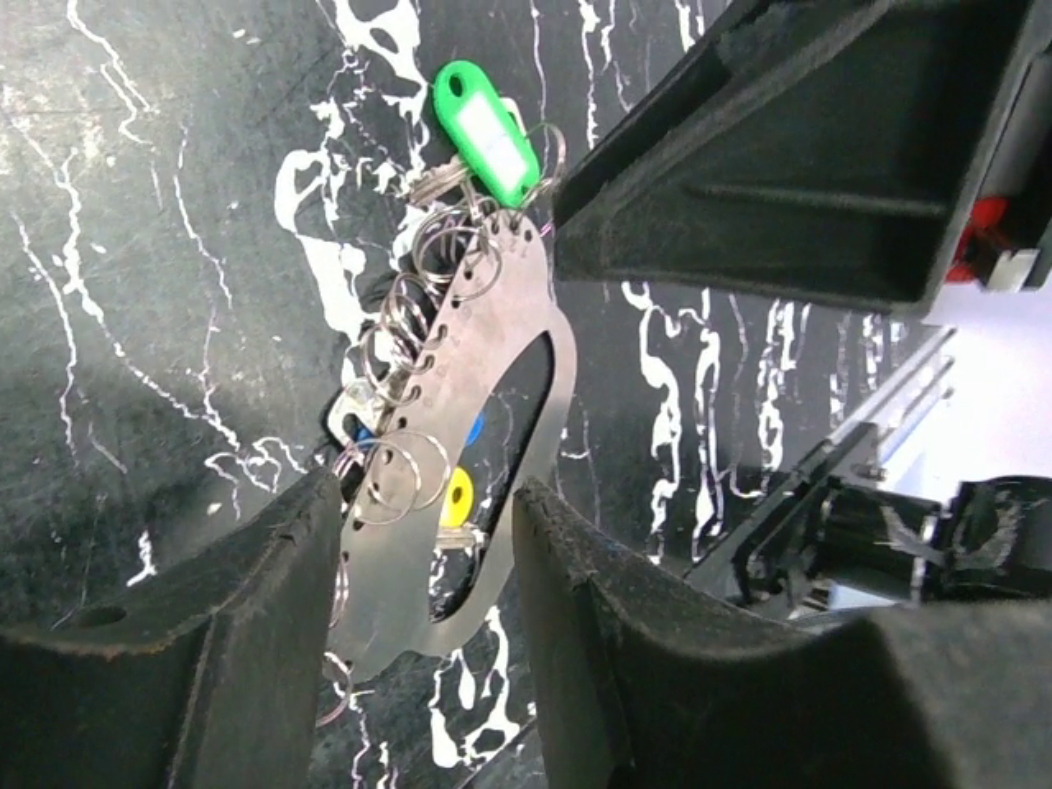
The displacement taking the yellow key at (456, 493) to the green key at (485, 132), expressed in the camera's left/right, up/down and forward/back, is 8 mm right, 109 mm up and 16 mm back.
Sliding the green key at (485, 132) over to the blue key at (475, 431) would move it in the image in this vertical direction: down.
